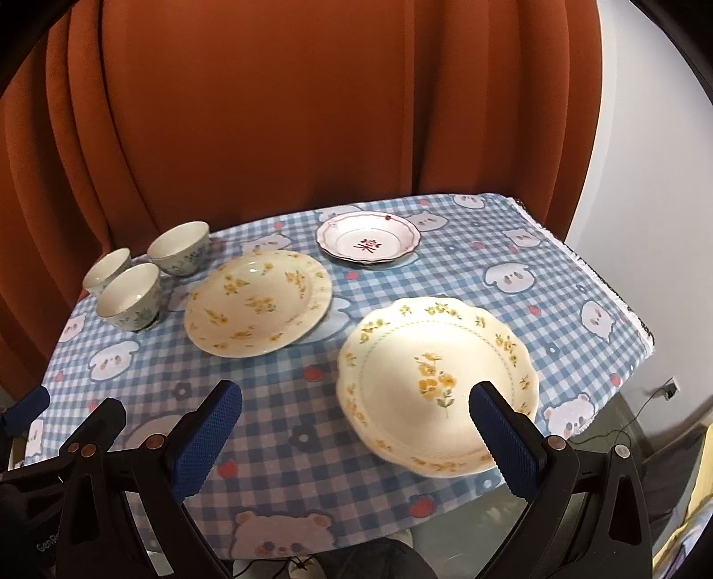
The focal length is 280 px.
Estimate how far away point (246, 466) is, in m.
0.218
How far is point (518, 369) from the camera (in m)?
0.261
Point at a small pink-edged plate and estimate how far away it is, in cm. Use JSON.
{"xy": [365, 238], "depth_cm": 49.3}
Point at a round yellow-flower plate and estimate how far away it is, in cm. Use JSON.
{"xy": [261, 300], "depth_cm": 37.7}
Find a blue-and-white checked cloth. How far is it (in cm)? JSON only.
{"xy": [293, 483], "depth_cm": 20.9}
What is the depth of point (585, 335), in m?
0.322
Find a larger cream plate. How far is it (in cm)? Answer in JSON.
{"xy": [412, 360], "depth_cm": 30.1}
